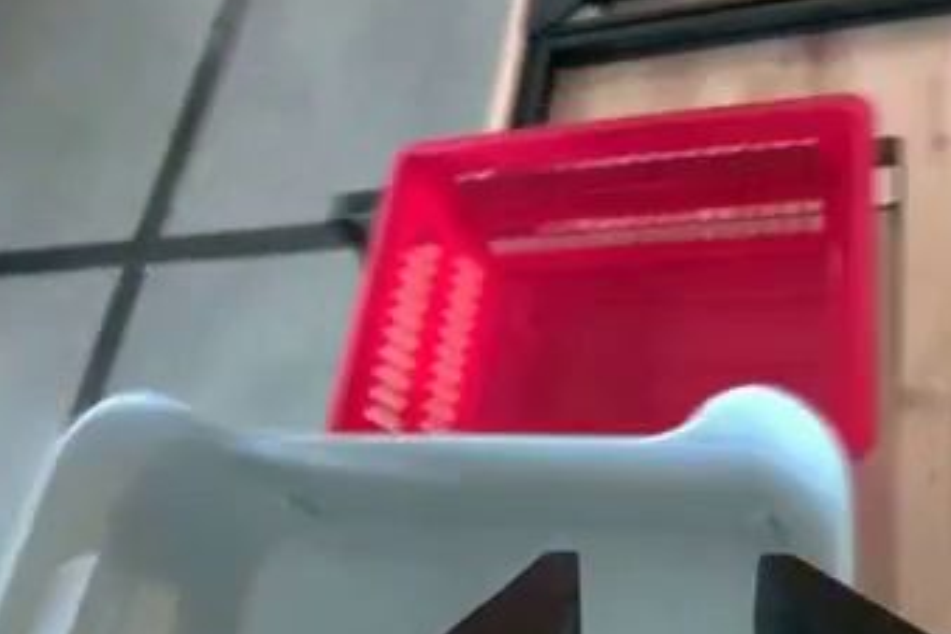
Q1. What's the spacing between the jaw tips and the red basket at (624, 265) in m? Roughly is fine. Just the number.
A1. 0.23

